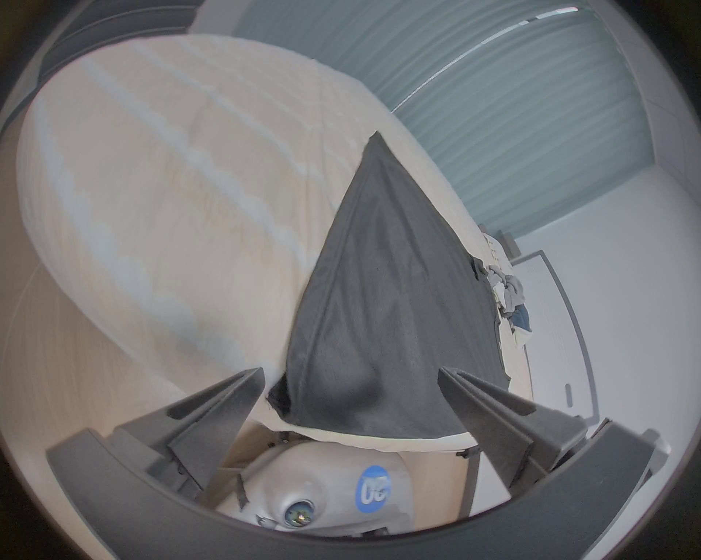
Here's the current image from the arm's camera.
(1) Tell me the distance between the camera and pixel column 376, row 338.
Solution: roughly 0.134 m
(2) Which lies at a shorter distance from the camera: pixel column 422, row 256 or pixel column 521, row 247?
Solution: pixel column 422, row 256
(3) Along the viewing direction, how far away is pixel column 519, row 231?
Solution: roughly 1.556 m
